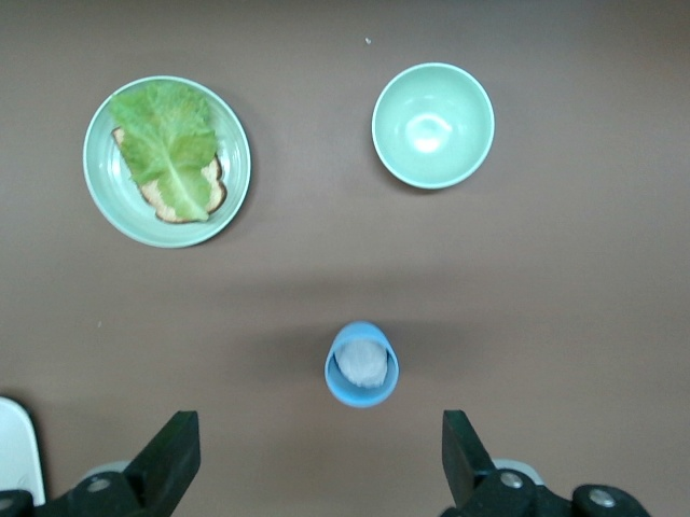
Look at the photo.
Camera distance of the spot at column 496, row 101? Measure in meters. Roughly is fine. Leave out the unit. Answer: 0.51
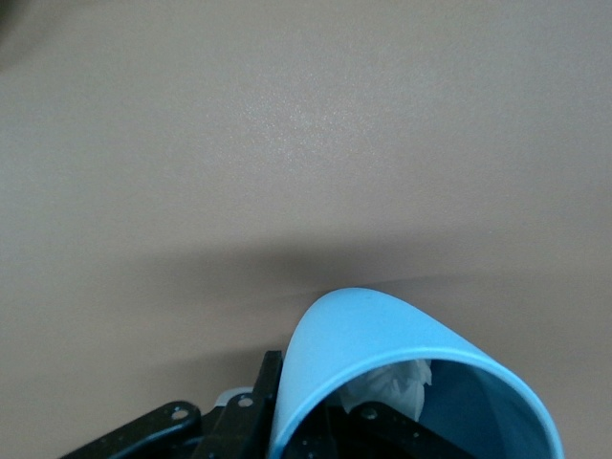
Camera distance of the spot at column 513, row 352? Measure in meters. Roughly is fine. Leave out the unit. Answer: 0.20
